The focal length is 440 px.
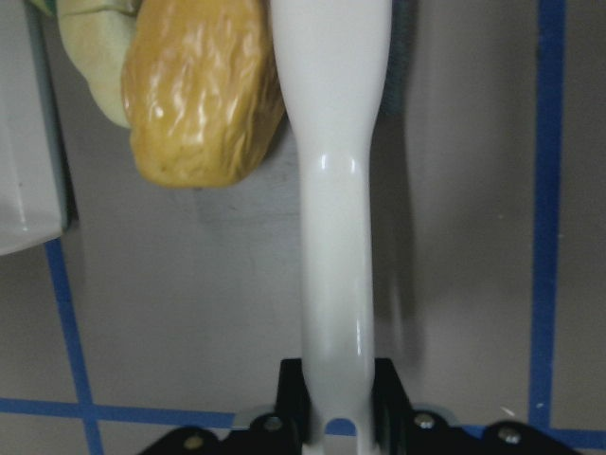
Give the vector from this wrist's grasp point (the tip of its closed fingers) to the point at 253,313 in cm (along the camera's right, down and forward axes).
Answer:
(-3.7, -1.6, 5.7)

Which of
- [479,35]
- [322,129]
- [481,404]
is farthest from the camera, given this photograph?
[481,404]

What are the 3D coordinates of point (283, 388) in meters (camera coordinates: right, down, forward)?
(-0.006, 0.049, 0.136)

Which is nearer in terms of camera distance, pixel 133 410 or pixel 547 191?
pixel 547 191

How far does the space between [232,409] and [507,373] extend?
0.452ft

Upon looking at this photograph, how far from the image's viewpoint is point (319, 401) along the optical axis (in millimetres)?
140

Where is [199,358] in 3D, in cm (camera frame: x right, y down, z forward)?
(-5.5, 6.8, 22.9)

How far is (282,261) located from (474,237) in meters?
0.09

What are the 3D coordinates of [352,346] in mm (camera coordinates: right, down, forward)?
(16, 38, 141)

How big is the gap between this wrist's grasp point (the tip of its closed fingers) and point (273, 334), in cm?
6.4

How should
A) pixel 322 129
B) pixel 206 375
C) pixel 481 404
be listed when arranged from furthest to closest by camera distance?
pixel 206 375
pixel 481 404
pixel 322 129

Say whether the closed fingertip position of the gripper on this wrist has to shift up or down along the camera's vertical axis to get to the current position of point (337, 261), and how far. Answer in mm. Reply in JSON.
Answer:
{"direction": "up", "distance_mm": 47}

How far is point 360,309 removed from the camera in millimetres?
143

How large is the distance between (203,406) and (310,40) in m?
0.19

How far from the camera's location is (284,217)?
204mm

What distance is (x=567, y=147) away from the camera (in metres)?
0.18

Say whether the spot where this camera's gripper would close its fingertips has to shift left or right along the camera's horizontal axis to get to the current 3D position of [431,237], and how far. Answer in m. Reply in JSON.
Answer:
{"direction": "right", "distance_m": 0.044}

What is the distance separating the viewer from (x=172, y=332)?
0.23 m

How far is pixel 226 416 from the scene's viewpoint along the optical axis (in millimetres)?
234

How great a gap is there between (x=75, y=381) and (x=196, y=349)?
0.08 meters

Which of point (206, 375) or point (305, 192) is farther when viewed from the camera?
point (206, 375)

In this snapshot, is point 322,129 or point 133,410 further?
point 133,410

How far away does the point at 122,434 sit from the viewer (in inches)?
9.83

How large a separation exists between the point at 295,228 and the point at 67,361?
154 millimetres

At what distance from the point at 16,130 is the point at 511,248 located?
0.24 metres

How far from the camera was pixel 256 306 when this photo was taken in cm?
21.7

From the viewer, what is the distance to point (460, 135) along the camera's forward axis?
182 mm
